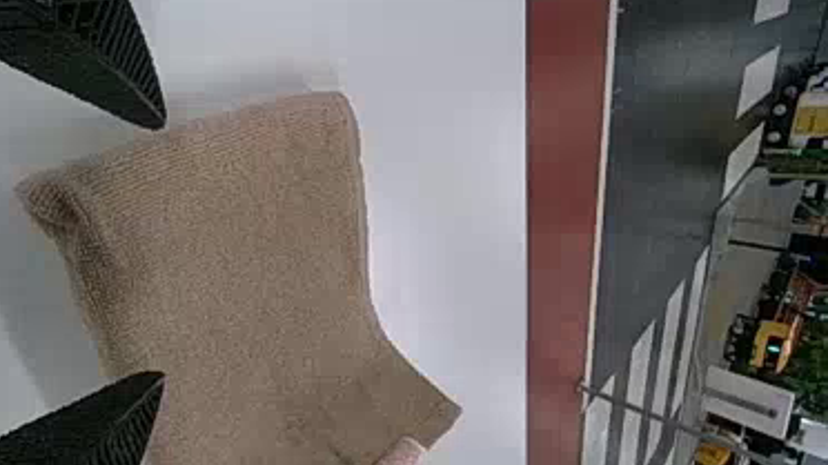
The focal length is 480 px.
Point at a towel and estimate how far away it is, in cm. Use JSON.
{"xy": [203, 223], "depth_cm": 23.6}
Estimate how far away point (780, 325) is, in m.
6.86
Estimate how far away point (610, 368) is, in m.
3.57
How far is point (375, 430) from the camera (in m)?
0.34
